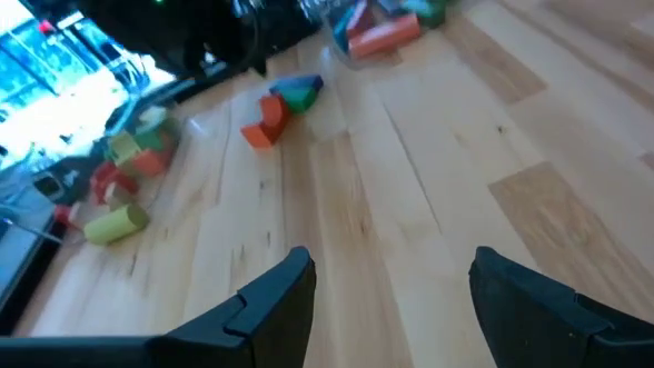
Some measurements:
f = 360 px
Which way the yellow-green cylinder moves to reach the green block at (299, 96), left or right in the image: right.
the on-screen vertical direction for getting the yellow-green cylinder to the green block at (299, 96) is up
